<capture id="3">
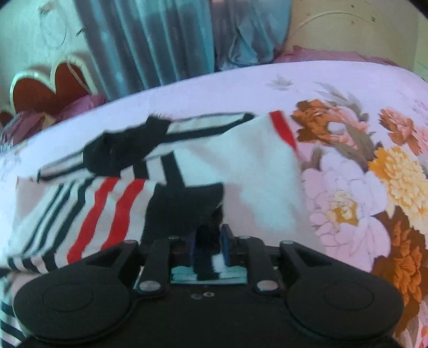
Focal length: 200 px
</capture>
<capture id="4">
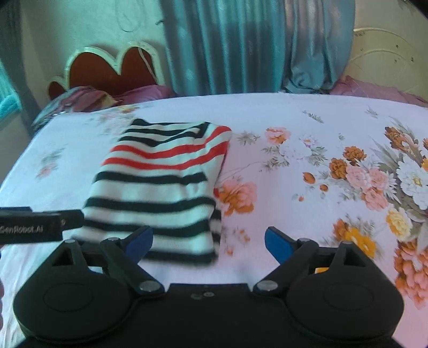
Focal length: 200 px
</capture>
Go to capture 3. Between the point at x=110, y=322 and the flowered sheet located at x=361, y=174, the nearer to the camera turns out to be the point at x=110, y=322.
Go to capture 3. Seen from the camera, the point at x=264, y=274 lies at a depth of 0.063 metres.
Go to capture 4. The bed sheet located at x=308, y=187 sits 0.271 metres from the camera.
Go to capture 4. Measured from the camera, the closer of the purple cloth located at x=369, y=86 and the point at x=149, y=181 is the point at x=149, y=181.
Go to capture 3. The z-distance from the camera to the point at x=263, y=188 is 0.185 metres.
